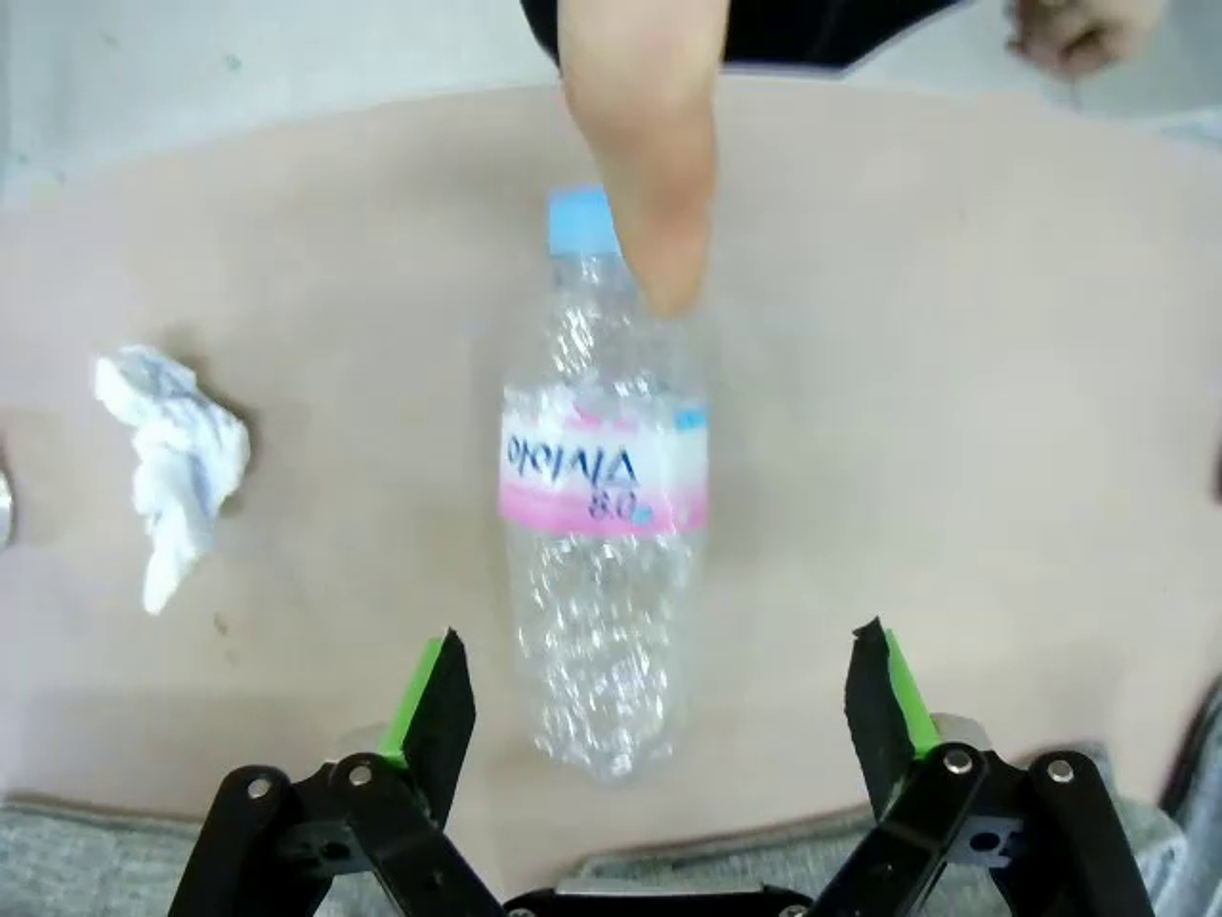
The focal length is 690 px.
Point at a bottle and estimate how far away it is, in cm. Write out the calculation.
Location: (602, 556)
Edges: (498, 477), (706, 485)
Span in the image = sqrt((706 - 498)^2 + (485 - 477)^2) = 208 px
Real span ≈ 5.5 cm
Distance from the camera = focal length * real span / span in the image = 690 * 5.5 / 208 = 18.2 cm
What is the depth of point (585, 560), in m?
0.179
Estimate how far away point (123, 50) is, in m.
0.887
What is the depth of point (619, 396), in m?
0.171
